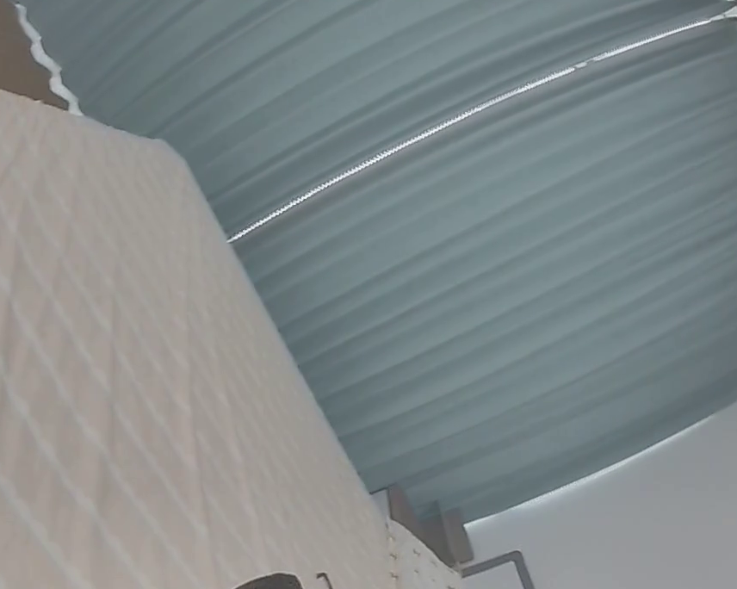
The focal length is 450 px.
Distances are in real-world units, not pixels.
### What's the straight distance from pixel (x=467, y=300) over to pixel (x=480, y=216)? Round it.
0.33 meters

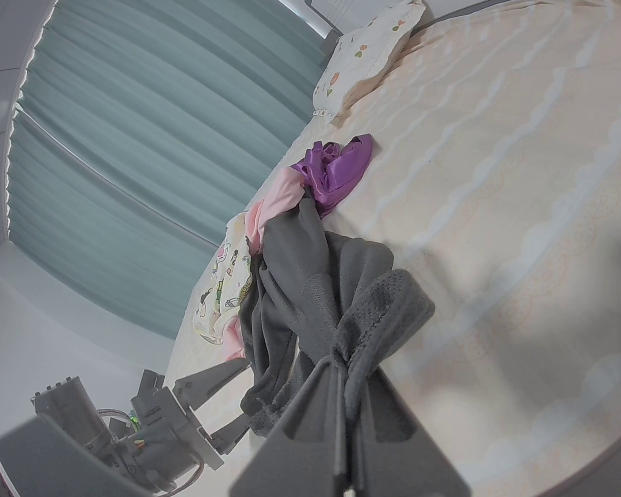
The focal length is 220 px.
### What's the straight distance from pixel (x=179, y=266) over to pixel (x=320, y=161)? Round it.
2.04 meters

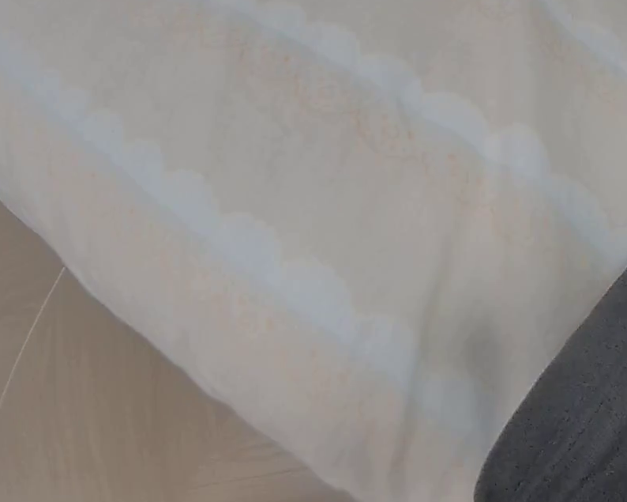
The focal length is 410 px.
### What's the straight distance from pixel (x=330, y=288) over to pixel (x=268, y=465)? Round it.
0.50 meters

